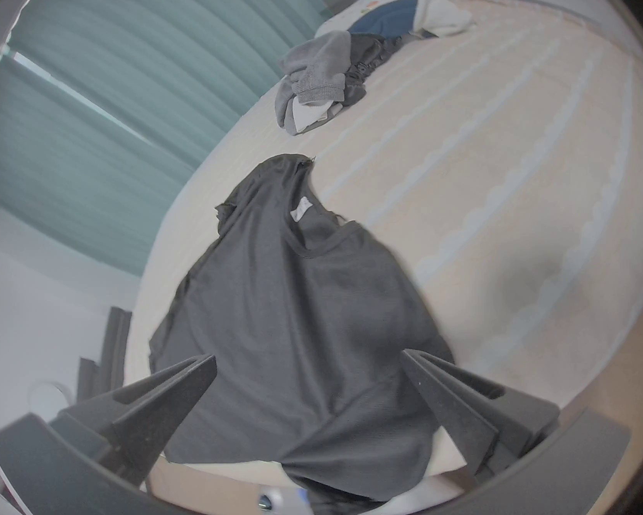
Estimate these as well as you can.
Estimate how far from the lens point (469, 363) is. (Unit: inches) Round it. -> roughly 4 in
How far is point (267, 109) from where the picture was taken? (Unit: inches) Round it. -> roughly 25 in
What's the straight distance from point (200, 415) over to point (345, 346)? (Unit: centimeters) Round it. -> roughly 26 cm
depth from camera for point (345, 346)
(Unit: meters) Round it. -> roughly 0.15 m
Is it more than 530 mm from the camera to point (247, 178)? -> no
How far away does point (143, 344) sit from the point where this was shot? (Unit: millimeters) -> roughly 489 mm
